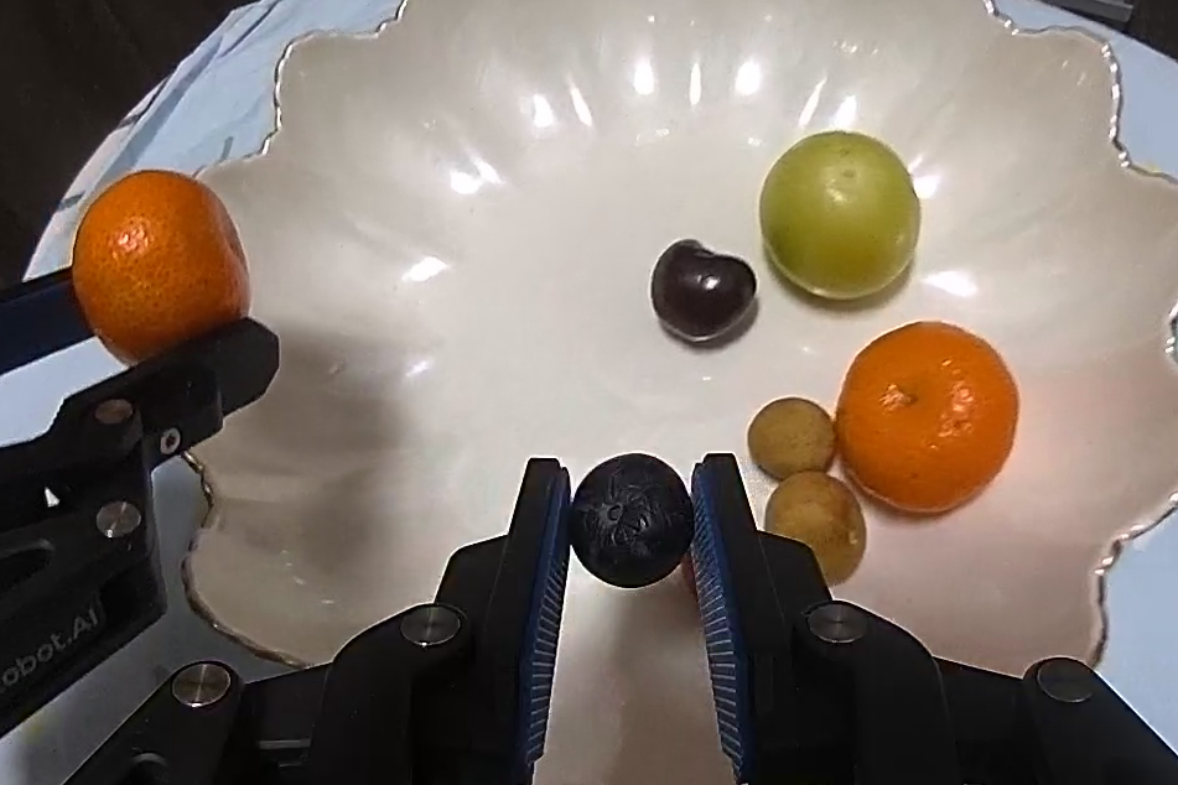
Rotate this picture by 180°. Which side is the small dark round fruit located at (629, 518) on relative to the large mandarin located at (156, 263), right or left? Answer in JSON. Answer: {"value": "left"}
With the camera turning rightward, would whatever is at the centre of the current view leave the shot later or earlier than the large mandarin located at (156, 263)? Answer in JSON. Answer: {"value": "later"}
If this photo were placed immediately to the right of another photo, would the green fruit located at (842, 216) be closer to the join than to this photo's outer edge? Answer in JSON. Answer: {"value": "no"}
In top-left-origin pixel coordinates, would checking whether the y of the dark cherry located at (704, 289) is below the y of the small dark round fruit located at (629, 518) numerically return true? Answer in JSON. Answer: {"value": "yes"}
